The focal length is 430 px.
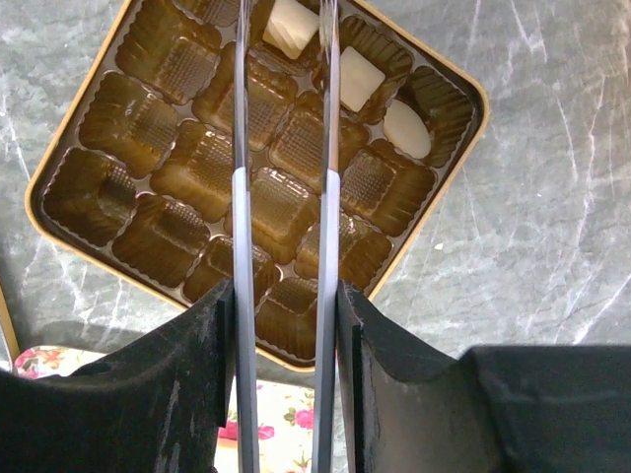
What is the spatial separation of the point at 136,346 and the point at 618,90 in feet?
1.07

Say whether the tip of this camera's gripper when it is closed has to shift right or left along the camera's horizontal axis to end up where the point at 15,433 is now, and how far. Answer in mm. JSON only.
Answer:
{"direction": "left", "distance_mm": 17}

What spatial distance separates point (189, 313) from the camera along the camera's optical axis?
11.1cm

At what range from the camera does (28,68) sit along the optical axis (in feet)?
0.81

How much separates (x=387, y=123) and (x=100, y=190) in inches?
6.86

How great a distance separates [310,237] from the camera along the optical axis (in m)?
0.26

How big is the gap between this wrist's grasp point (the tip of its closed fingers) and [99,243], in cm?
12.8

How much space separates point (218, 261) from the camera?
26.6 centimetres

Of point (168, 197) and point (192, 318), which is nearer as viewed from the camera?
point (192, 318)

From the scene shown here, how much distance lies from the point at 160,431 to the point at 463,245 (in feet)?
0.86

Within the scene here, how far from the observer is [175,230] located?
26.5 cm

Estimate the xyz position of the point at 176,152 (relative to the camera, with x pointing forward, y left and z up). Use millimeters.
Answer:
(227, 74, 45)

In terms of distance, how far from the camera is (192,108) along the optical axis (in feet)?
0.68

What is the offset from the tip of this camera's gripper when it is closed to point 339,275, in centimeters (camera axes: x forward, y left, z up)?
(12.1, -2.4, -0.6)

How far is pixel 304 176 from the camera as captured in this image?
26.2 centimetres

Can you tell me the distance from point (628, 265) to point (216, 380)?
1.049 feet

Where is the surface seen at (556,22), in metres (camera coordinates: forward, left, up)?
(0.268, -0.151, 0.134)

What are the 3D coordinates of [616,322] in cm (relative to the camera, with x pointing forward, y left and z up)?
(31.7, -22.1, -6.3)

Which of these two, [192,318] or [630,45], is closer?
[192,318]

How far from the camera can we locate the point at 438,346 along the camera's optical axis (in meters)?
0.31

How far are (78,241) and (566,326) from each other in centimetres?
32.7

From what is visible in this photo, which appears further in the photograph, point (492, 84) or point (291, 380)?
point (291, 380)

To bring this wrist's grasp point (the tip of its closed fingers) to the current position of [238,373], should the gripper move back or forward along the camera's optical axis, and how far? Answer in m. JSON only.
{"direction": "back", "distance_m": 0.019}

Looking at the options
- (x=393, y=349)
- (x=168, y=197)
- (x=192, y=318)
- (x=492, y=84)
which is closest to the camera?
(x=393, y=349)

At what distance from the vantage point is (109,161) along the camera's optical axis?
0.22 metres

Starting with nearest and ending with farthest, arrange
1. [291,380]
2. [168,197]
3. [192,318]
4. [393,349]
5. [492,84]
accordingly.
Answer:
1. [393,349]
2. [192,318]
3. [168,197]
4. [492,84]
5. [291,380]

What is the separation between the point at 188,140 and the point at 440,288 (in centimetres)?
19.1
